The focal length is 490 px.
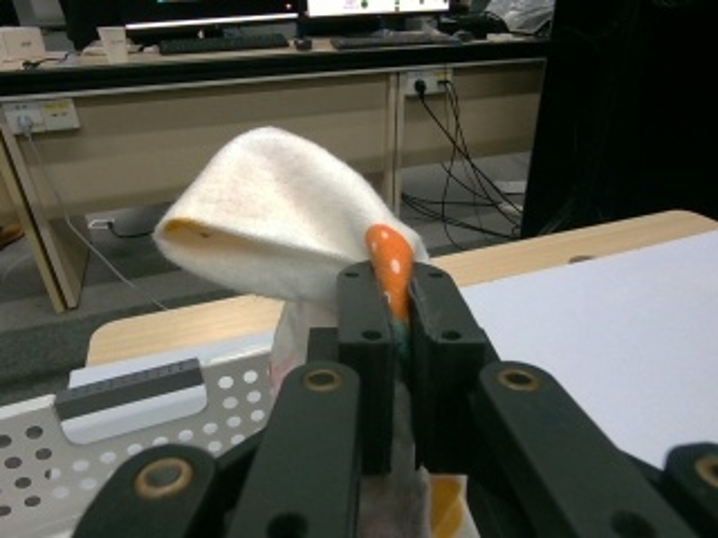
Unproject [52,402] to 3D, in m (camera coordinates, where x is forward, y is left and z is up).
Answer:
(0.258, 0.166, -0.072)

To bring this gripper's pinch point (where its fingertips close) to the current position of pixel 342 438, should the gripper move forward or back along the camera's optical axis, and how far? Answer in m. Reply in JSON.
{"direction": "back", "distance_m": 0.054}

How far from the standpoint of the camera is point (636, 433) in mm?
343

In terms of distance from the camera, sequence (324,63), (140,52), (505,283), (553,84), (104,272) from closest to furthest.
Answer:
(505,283) → (553,84) → (324,63) → (140,52) → (104,272)

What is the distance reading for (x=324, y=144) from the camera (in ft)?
5.648

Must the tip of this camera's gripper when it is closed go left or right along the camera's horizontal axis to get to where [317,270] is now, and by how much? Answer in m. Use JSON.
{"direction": "left", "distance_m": 0.019}

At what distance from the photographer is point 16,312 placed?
167.3cm

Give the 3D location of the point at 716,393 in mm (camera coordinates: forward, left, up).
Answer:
(376, -275, -96)

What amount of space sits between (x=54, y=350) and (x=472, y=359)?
173.9cm

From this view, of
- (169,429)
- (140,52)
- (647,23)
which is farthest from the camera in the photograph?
(140,52)

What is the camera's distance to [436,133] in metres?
1.830

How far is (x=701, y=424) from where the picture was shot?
13.79 inches

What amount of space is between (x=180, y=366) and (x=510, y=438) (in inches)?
10.10

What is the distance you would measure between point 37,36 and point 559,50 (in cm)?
169.4

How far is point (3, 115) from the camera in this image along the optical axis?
1325 mm

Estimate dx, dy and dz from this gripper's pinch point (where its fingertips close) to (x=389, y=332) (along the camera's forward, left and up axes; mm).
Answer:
(-33, 2, -3)

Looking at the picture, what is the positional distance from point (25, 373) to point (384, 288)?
1663 mm

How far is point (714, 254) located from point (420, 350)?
634 millimetres

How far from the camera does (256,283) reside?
5.64 inches

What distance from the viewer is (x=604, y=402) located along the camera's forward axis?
14.51 inches

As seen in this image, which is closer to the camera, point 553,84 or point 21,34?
point 553,84

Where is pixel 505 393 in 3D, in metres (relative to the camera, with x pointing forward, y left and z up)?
(0.068, -0.020, -0.017)

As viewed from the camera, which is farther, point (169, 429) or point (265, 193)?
point (169, 429)

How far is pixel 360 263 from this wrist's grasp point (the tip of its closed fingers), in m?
0.012

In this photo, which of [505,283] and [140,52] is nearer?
[505,283]

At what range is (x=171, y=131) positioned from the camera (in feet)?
4.963

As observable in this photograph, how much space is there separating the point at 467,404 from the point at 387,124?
69.96 inches
